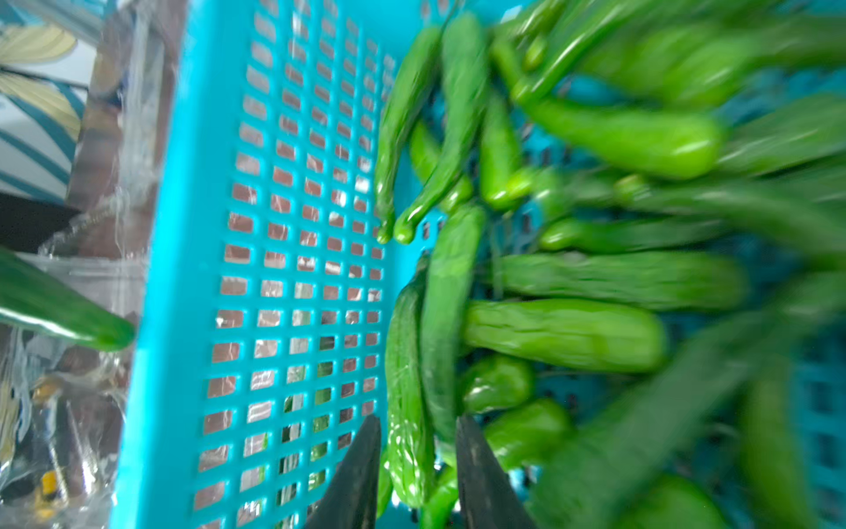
Are the gripper and the teal basket at pixel (274, 285) aligned to within 1.3 in? (yes/no)
No.
How far is the pepper at pixel (418, 68) from the end effector fingertips? Roughly is fine.
6 in.
So how far away from us is the teal basket at pixel (274, 285) in this picture? Roughly is fine.
5 in.
